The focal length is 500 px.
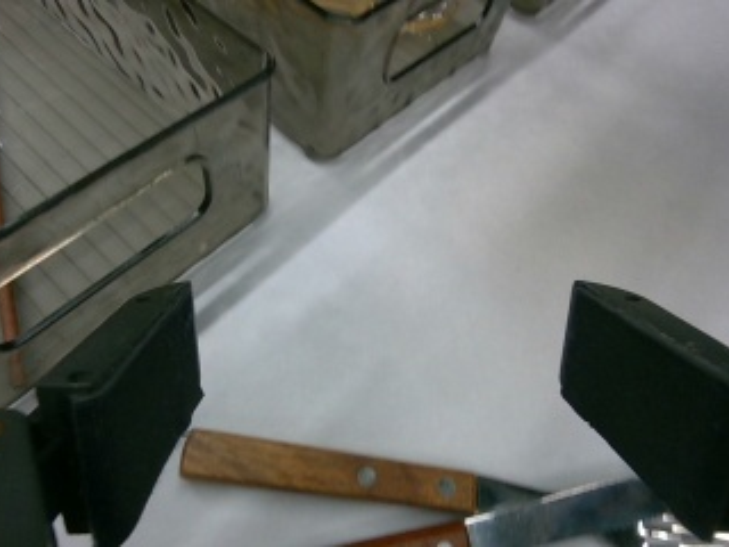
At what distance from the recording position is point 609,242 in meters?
0.24

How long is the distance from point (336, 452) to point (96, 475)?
113mm

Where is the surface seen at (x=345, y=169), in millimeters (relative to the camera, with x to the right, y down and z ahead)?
(-10, -50, 241)

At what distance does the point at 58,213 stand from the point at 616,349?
13.0 centimetres

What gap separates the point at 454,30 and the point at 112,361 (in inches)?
9.65

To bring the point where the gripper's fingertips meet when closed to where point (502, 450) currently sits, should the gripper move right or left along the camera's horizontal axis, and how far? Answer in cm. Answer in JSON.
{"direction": "right", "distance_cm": 4.7}

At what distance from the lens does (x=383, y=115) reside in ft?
0.82

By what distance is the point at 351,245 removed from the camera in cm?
22.0

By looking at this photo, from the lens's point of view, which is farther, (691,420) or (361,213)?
(361,213)

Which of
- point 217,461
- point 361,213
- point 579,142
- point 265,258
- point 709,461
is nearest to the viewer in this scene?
point 709,461

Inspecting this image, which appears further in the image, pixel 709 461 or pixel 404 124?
pixel 404 124

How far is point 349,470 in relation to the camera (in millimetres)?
164

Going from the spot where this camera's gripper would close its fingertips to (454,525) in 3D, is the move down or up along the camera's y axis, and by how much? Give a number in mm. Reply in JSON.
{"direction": "down", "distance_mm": 74}

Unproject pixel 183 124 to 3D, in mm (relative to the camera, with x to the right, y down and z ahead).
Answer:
(-52, -43, 140)

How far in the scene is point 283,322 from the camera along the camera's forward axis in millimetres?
197

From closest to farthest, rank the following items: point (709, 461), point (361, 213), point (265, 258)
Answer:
1. point (709, 461)
2. point (265, 258)
3. point (361, 213)

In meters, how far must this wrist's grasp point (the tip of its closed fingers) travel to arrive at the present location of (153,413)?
0.06

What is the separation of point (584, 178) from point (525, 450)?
0.15 meters

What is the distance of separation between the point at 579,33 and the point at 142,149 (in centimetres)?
30.8

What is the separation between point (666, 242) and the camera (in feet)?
0.82

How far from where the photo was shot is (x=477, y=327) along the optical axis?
0.21 meters

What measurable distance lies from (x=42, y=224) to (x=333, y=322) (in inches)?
4.33

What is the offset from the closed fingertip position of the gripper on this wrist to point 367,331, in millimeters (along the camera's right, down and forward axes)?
(-3, 16, 87)

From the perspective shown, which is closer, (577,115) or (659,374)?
(659,374)

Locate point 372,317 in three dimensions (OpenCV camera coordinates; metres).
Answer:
(0.003, 0.018, 0.204)

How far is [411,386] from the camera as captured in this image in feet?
0.63

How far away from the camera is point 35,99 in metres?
0.23
